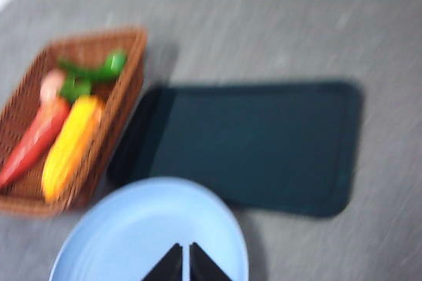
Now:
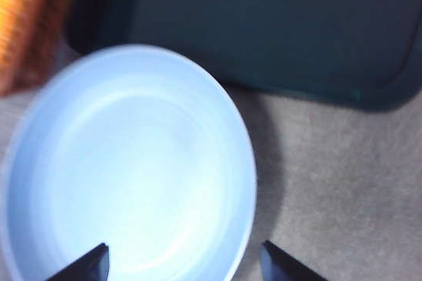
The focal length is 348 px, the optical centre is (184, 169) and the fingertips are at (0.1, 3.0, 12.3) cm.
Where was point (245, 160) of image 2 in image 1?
[238, 247]
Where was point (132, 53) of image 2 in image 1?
[161, 182]
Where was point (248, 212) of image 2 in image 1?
out of view
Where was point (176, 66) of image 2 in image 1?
[190, 189]
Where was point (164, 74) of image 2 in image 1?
[181, 196]
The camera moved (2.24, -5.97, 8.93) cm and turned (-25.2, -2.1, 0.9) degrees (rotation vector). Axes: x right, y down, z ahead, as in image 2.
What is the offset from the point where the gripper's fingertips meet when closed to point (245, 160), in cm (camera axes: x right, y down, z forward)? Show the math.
Match in image 1: (238, 247)
Lens distortion: small
Corrected for the turn = (238, 247) rotated by (25.2, 2.1, -0.9) degrees = (251, 90)
Disparity in y = 90 - 160 = -70 px
Pixels from centre = 90 - 169 = -79 px
Depth = (focal length * move down - pixels from centre * move ahead) / disparity = (348 * (-5.97) - (-79) * 8.93) / (-70) = (-2077.56 - (-705.47)) / (-70) = -1372.09 / (-70) = 19.6 cm
Right of the camera = (x - centre x) * depth / focal length = (245 - 184) * 19.6 / 348 = 3.4 cm
Down from the camera = (y - centre y) * depth / focal length = (160 - 169) * 19.6 / 348 = -0.5 cm
Offset = (right, down, depth) - fingertips = (3.4, -0.5, 19.6) - (0.1, 3.0, 12.3) = (3.3, -3.5, 7.3) cm
Is that point where the fingertips would close? no
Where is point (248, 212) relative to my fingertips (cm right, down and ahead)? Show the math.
Match in image 1: out of view, so can't triangulate
Estimated depth ≈ 19.5 cm
Right of the camera = (x - centre x) * depth / focal length = (248 - 184) * 19.5 / 348 = 3.6 cm
Down from the camera = (y - centre y) * depth / focal length = (212 - 169) * 19.5 / 348 = 2.4 cm
Offset = (right, down, depth) - fingertips = (3.6, 2.4, 19.5) - (0.1, 3.0, 12.3) = (3.5, -0.6, 7.2) cm
Is that point where the fingertips would close? no
